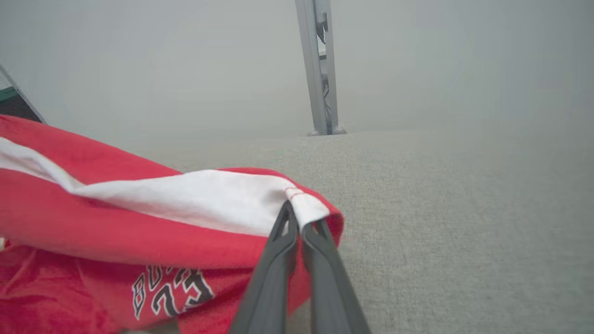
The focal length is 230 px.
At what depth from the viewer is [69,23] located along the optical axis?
570mm

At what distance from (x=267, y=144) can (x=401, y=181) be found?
0.669 feet

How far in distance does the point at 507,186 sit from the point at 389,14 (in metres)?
0.44

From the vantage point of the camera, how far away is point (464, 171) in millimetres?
223

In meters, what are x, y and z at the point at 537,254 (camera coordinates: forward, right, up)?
(0.147, 0.161, -0.047)

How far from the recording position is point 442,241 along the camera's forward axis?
0.17 metres

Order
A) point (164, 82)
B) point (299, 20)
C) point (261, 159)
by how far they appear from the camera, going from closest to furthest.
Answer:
point (261, 159) < point (299, 20) < point (164, 82)

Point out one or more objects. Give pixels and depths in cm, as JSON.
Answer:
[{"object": "red garment", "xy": [93, 241], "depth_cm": 12.1}]

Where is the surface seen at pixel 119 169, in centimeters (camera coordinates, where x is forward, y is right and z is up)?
(16.3, -12.7, 1.2)

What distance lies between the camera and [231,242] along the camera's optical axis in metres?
0.12

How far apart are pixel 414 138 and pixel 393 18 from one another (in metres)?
0.33

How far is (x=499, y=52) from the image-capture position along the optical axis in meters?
0.46

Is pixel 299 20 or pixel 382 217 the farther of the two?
pixel 299 20

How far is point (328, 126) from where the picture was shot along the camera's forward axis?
653 millimetres

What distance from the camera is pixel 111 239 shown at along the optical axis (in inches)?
4.79

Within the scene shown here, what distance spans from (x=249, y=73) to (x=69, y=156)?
499mm

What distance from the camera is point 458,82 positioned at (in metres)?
0.51

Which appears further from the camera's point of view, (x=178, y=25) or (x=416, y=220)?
(x=178, y=25)
